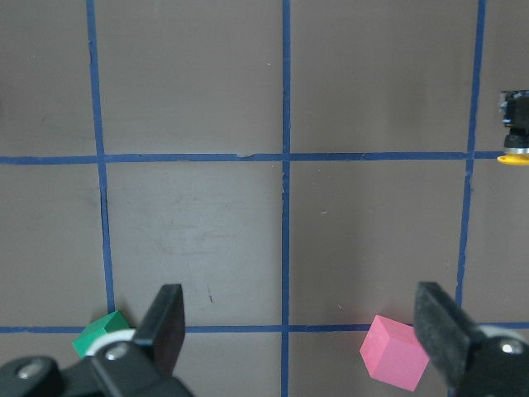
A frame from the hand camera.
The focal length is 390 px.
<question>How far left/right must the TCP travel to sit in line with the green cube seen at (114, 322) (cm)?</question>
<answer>Left by 22.4cm</answer>
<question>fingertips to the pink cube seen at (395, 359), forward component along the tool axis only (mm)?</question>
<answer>276mm</answer>
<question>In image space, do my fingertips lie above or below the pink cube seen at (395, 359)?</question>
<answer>Above</answer>
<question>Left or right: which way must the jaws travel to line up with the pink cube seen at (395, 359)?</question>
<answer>Right</answer>
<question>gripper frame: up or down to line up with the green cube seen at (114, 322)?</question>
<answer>Down</answer>
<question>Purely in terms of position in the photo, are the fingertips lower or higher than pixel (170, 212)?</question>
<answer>Lower</answer>
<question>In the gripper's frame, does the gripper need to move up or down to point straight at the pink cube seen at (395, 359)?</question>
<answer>Down</answer>
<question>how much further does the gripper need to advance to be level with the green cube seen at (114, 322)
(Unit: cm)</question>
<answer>30.9cm</answer>
